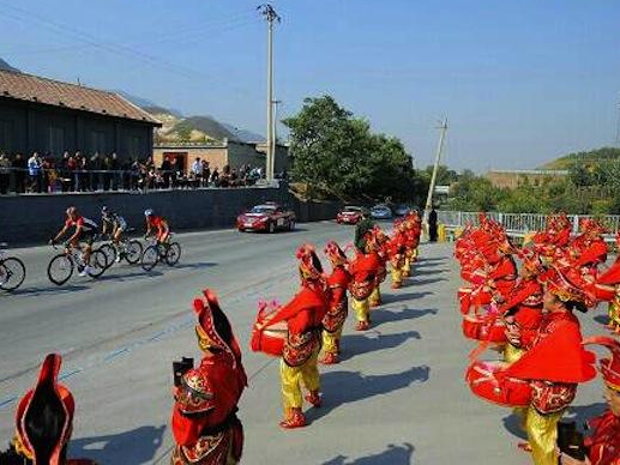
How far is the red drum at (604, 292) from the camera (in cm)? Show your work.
Opposite edges: (594, 293), (615, 293)
True size: about 33.3 cm
Size in the image = 615 - 594 = 21 px
Focal length: about 680 px
Distance from the camera = focal length * true size / size in the image = 680 * 33.3 / 21 = 1078.3 cm
